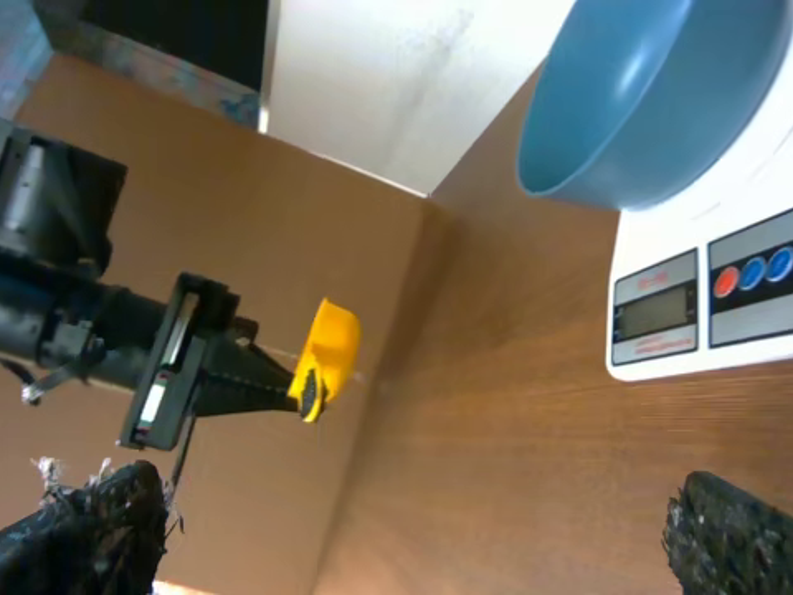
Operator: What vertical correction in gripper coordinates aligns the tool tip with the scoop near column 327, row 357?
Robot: Down: 9.0 centimetres.
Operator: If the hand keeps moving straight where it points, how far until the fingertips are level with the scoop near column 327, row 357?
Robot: 19.6 centimetres.
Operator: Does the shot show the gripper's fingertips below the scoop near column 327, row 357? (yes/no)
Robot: Yes.
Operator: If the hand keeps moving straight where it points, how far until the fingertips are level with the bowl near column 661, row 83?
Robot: 16.4 centimetres.
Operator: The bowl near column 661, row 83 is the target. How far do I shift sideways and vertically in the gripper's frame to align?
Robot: Right: 9.6 centimetres; up: 6.0 centimetres.
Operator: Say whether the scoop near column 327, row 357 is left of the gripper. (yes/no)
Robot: Yes.
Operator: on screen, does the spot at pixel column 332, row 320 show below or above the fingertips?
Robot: Above.
